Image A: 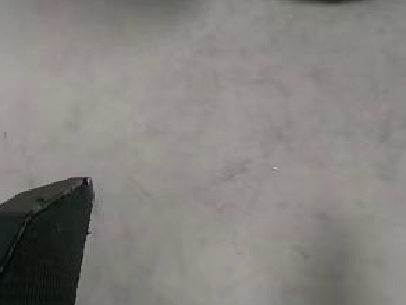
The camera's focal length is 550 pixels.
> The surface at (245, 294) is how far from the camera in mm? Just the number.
112
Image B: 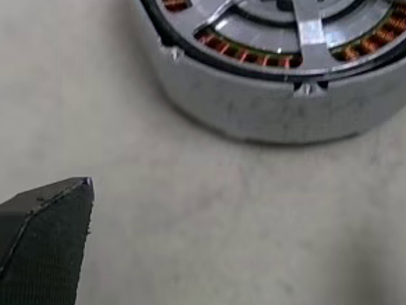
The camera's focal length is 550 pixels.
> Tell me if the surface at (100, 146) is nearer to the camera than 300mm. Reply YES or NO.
YES
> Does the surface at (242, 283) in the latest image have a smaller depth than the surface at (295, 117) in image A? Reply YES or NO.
YES
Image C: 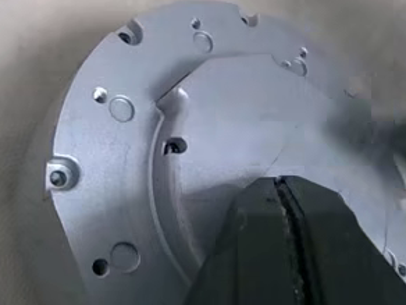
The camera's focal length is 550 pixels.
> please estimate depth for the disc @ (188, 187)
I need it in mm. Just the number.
105
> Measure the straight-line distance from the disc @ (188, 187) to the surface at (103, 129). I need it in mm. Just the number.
20
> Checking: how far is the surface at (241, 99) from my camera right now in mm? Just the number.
122
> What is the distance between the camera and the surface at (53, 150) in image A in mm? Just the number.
130
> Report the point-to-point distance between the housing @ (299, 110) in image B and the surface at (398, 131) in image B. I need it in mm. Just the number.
27
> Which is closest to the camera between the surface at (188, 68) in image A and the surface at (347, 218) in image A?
surface at (347, 218) in image A
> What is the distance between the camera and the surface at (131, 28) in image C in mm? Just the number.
122
